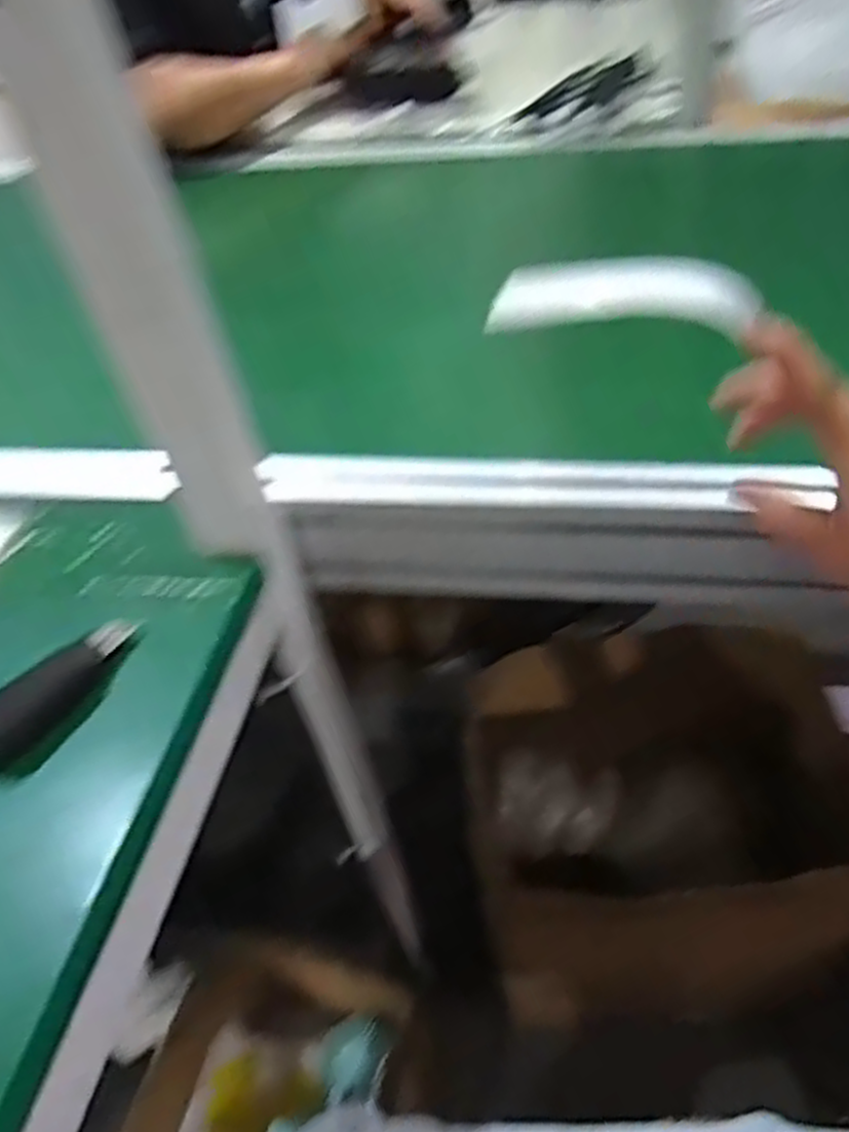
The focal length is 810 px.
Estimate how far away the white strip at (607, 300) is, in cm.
34.8
